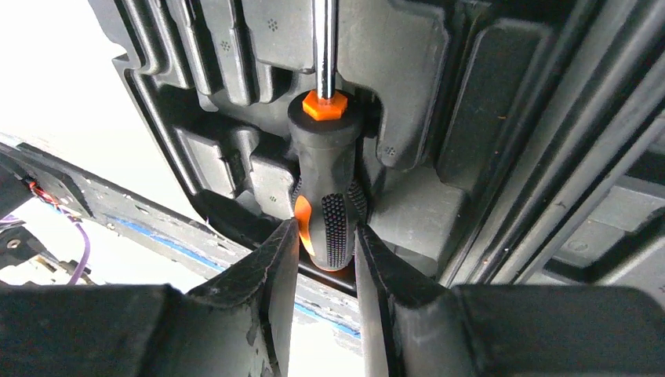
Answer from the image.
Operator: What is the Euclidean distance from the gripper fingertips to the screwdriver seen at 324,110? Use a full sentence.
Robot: The separation between the fingertips and the screwdriver seen at 324,110 measures 62 millimeters.
